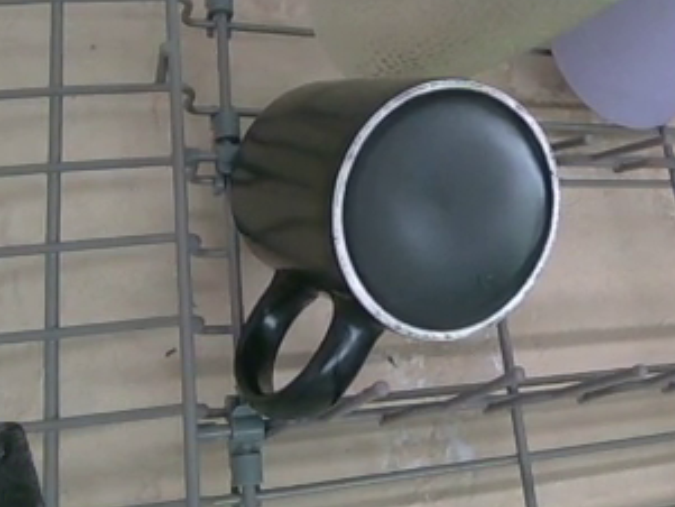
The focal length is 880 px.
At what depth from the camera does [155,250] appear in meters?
0.361

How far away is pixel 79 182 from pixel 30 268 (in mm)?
38

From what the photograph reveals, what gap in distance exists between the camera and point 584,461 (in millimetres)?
392

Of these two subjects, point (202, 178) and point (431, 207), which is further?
point (202, 178)

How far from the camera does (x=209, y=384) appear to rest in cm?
35.1

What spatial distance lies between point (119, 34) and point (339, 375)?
0.649 ft

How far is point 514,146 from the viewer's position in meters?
0.268

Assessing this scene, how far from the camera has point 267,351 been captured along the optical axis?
1.040 feet

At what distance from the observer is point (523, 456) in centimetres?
34.7

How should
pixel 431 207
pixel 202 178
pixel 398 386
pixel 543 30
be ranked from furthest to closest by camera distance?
1. pixel 398 386
2. pixel 202 178
3. pixel 543 30
4. pixel 431 207

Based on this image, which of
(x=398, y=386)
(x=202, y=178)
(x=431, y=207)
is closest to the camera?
(x=431, y=207)

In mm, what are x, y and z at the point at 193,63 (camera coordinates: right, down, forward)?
(-62, -83, 385)

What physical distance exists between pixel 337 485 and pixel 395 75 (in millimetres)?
157

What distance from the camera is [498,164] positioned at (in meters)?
0.268

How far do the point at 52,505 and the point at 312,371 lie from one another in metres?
0.109

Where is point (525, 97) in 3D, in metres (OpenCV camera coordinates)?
(0.098, -0.081, 0.441)

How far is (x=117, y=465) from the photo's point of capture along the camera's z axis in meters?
0.334

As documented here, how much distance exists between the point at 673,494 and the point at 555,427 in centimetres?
6.8

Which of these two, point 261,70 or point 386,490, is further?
point 261,70

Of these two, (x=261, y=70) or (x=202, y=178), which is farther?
(x=261, y=70)

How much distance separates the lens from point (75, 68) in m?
0.373

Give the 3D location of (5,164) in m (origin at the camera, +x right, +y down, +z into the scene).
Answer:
(-0.127, -0.035, 0.353)

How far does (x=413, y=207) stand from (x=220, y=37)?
5.62 inches
